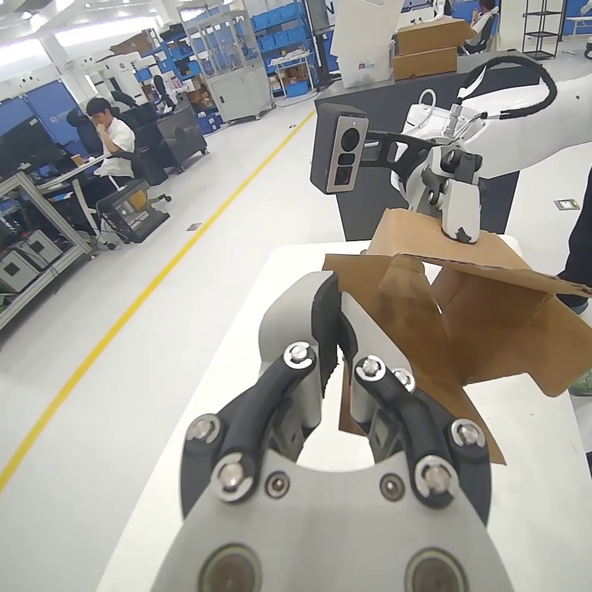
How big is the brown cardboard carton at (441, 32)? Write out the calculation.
Physical size ≈ 23.0 cm
Endpoints: (397, 40), (471, 28)
Size in pixels = √((471 − 397)² + (40 − 28)²) = 75 px
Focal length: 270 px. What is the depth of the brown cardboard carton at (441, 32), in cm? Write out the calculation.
Distance = focal length × physical size / size in pixels = 270 × 23.0 / 75 = 82.8 cm
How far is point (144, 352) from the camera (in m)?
1.504
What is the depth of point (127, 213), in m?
2.415
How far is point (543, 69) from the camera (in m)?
0.224
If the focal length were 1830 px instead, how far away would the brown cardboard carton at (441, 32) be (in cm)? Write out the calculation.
Distance = focal length × physical size / size in pixels = 1830 × 23.0 / 75 = 561.2 cm
